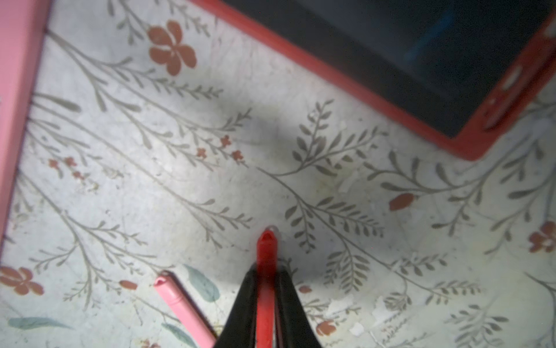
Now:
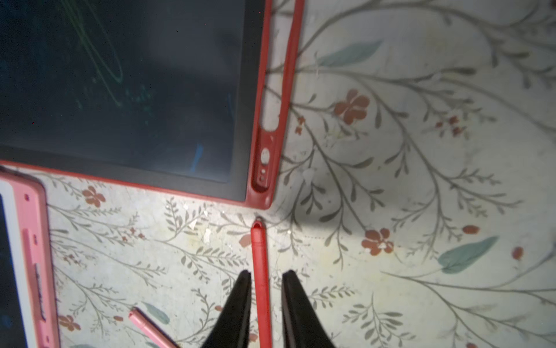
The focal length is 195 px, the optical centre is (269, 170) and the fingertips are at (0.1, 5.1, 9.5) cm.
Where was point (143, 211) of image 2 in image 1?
[262, 111]
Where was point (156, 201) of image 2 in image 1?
[297, 98]
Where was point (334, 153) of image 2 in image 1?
out of view
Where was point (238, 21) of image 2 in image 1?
out of view
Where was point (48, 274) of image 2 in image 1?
[4, 184]
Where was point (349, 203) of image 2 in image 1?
[554, 182]
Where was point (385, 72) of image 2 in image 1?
out of view
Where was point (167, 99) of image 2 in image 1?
out of view
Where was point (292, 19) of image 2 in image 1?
out of view
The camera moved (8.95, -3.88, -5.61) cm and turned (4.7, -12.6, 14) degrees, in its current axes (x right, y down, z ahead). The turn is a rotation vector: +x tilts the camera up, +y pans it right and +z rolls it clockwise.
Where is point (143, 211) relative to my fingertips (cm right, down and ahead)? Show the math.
Match in image 1: (262, 111)
Lens distortion: small
With the camera's turn undone = (262, 111) rotated by (-4.7, 12.6, -14) degrees = (292, 126)
Parallax in x = 292 − 143 = 149 px
Pixels from centre = 292 − 269 = 23 px
Depth = (focal length × move right − pixels from centre × move ahead) ÷ parallax = (195 × 8.95 − 23 × (-5.61)) ÷ 149 = (1745.25 − (-129.03)) ÷ 149 = 1874.28 ÷ 149 = 12.6 cm
Right of the camera ≈ -8.2 cm
Down from the camera ≈ 2.4 cm
Offset = (right, down, depth) − fingertips = (-8.2, 2.4, 12.6) − (0.1, 5.1, 9.5) = (-8.3, -2.7, 3.1) cm
If I closed now, would that point be between the fingertips? no
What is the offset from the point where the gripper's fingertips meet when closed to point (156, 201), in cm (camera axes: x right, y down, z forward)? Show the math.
Match in image 1: (297, 98)
Lens distortion: small
With the camera's turn undone = (297, 98) rotated by (-4.7, 12.6, -14) degrees = (324, 103)
Parallax in x = 324 − 156 = 168 px
Pixels from centre = 324 − 269 = 55 px
Depth = (focal length × move right − pixels from centre × move ahead) ÷ parallax = (195 × 8.95 − 55 × (-5.61)) ÷ 168 = (1745.25 − (-308.55)) ÷ 168 = 2053.8 ÷ 168 = 12.2 cm
Right of the camera ≈ -7.0 cm
Down from the camera ≈ 1.8 cm
Offset = (right, down, depth) − fingertips = (-7.0, 1.8, 12.2) − (0.1, 5.1, 9.5) = (-7.1, -3.3, 2.7) cm
If I closed now, would that point be between the fingertips? no
